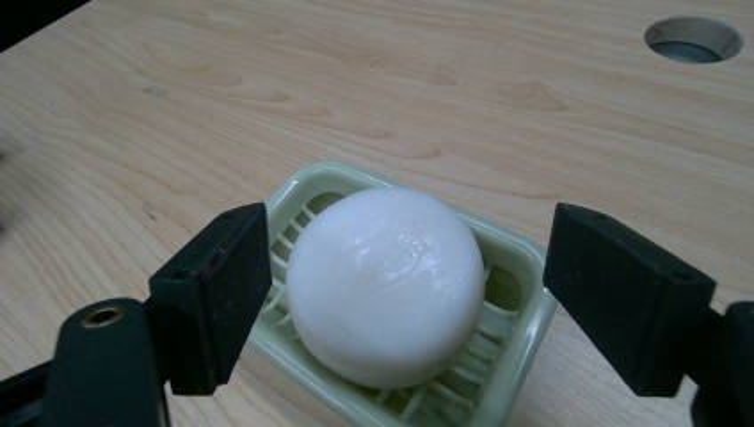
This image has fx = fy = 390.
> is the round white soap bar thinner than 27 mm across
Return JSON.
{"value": false}
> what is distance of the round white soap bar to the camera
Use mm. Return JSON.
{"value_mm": 119}
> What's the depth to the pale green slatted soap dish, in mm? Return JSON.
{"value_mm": 127}
